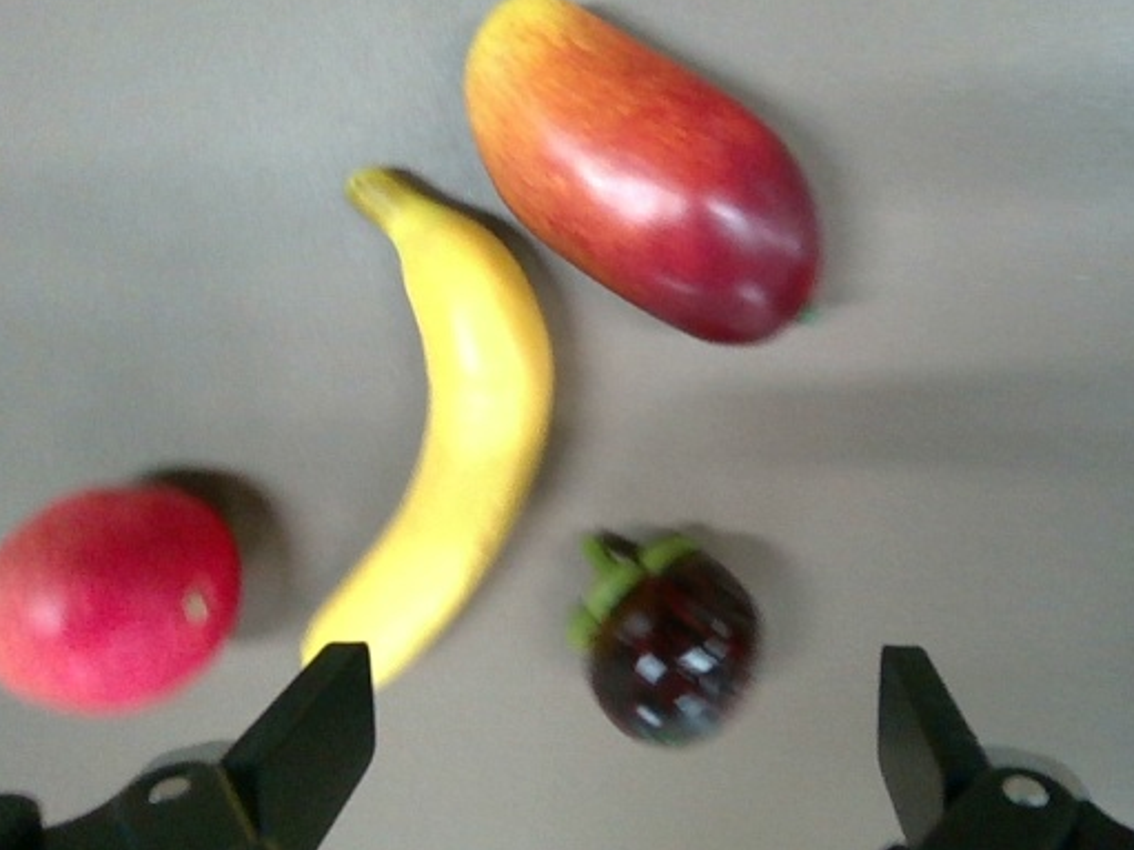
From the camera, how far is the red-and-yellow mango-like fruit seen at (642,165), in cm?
Looks like 22.3 cm.

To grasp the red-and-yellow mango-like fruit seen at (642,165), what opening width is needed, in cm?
6.3 cm

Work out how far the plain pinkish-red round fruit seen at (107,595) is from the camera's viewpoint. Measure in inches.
10.7 in.

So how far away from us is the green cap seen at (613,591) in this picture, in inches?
Roughly 11.2 in.

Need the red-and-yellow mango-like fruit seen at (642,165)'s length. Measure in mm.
It comes to about 115 mm.

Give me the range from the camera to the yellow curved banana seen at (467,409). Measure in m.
Maybe 0.269 m.

